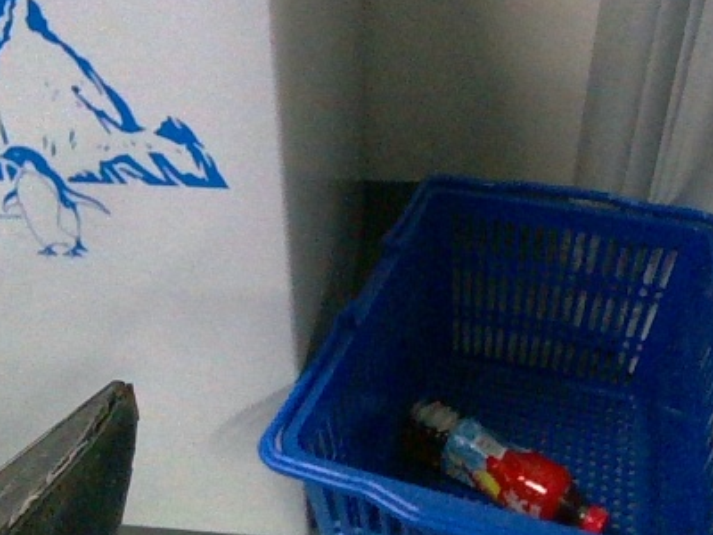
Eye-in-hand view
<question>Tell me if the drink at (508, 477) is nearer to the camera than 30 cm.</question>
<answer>no</answer>
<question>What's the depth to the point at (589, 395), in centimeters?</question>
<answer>About 83 cm from the camera.</answer>
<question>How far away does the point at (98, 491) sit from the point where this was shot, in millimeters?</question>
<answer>It's about 88 mm away.</answer>
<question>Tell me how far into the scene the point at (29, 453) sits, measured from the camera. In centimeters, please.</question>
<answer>I'd estimate 8 cm.</answer>
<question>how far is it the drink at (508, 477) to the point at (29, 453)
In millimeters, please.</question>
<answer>Roughly 654 mm in a straight line.</answer>
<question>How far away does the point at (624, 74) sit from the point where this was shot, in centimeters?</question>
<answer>That's 83 cm.</answer>
